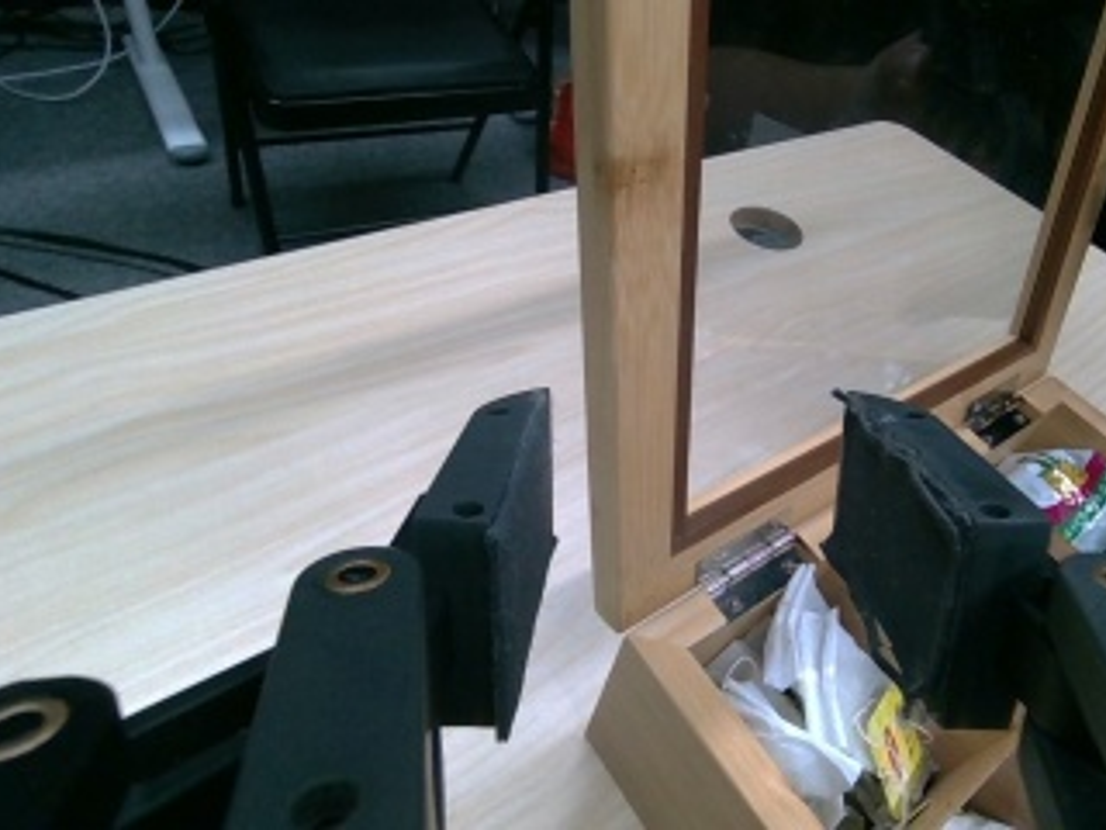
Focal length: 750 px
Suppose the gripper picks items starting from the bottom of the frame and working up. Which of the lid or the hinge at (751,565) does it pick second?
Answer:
The lid.
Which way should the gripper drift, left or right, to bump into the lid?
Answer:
Right.
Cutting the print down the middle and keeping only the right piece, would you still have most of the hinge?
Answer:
Yes.
